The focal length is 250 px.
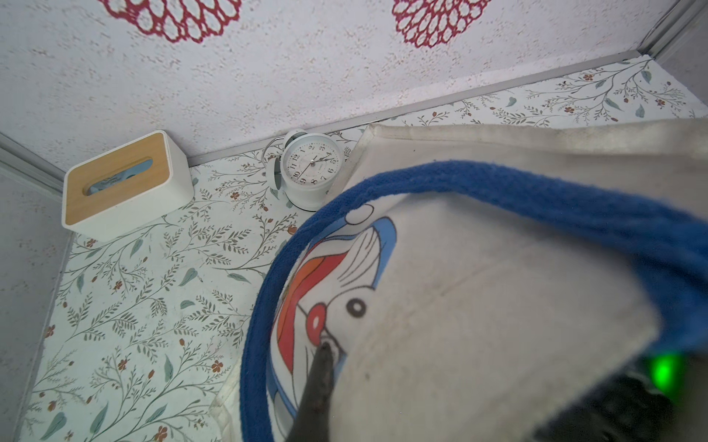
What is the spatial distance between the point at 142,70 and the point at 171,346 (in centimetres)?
37.1

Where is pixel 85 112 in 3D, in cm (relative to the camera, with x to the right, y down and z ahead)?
(-39.1, -15.7, 38.3)

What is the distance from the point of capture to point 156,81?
14.59 inches

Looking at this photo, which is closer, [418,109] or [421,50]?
[421,50]

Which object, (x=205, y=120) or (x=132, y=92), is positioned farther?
(x=205, y=120)

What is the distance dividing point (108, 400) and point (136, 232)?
233 millimetres

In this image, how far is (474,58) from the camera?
0.47 meters

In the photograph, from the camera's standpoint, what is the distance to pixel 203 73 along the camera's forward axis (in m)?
0.38

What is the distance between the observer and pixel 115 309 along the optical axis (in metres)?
0.38

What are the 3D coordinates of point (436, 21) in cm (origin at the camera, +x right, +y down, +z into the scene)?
(16.1, -29.7, 39.5)

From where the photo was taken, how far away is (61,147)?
424mm

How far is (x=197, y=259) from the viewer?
1.303 ft

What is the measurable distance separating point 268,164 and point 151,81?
20.2cm

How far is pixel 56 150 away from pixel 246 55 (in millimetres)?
374

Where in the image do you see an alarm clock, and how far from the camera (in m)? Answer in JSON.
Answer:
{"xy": [312, 168], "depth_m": 0.387}

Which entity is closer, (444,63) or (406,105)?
(444,63)

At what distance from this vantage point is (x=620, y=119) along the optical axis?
0.42 m

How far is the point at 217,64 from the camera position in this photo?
0.37 m
